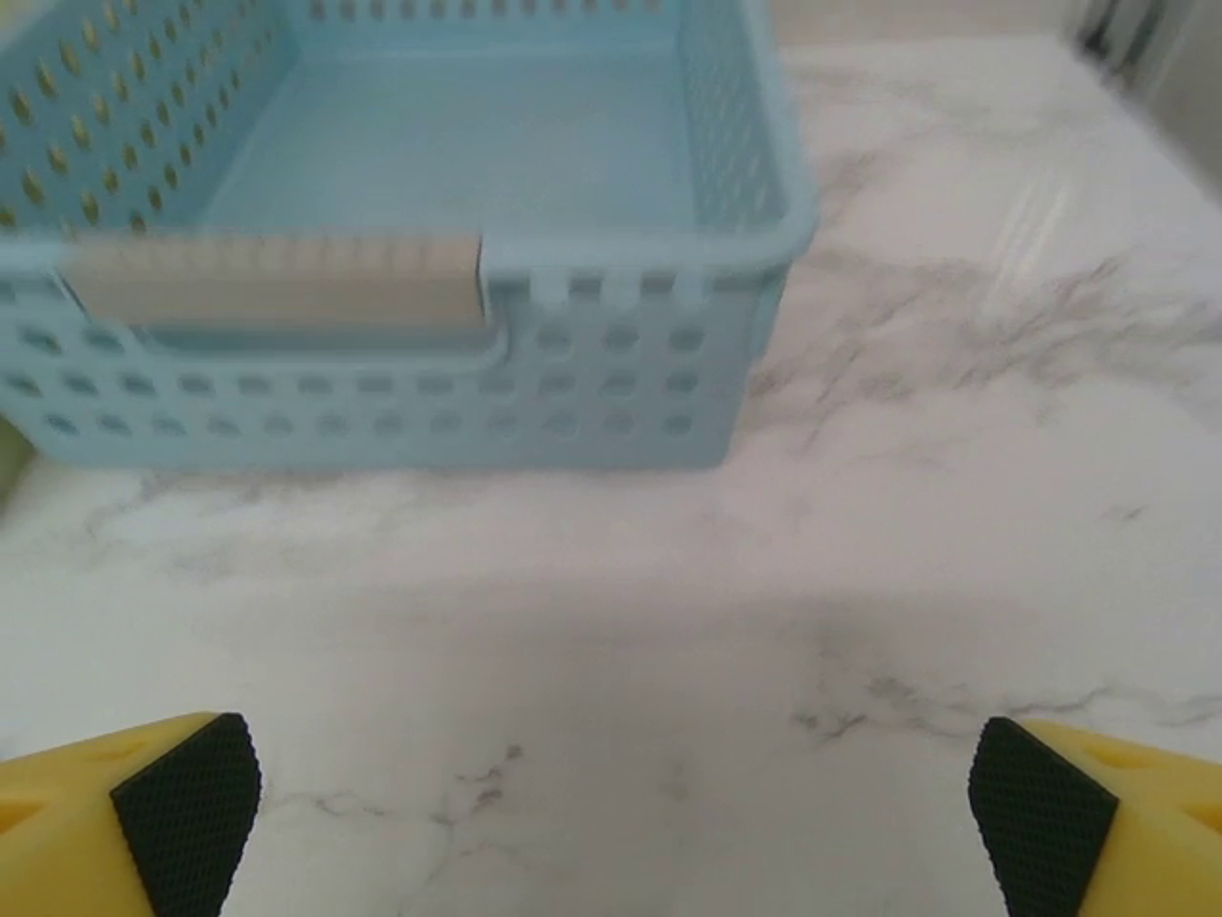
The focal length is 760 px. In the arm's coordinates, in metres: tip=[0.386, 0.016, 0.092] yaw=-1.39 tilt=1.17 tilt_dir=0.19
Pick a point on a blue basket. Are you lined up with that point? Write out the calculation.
Blue basket: at (411, 251)
Going straight down, the gripper lands at: (627, 886)
Gap right in the image: about -0.038 m
Gap up in the image: about 0.089 m
Image right, in the arm's axes = (cos(yaw), sin(yaw)) = (cos(-1.39), sin(-1.39)) = (0.180, -0.984)
Image up, in the arm's axes = (-sin(yaw), cos(yaw)) = (0.984, 0.180)
Move = gap right * image right + gap up * image up = -0.038 * (0.180, -0.984) + 0.089 * (0.984, 0.180) = (0.081, 0.053) m
Goal = tip + move = (0.386, 0.016) + (0.081, 0.053) = (0.467, 0.069) m
Distance to move = sqrt(0.081^2 + 0.053^2) = 0.097 m
Lined up (within 0.02 m)? 0.097 >= 0.02, so no
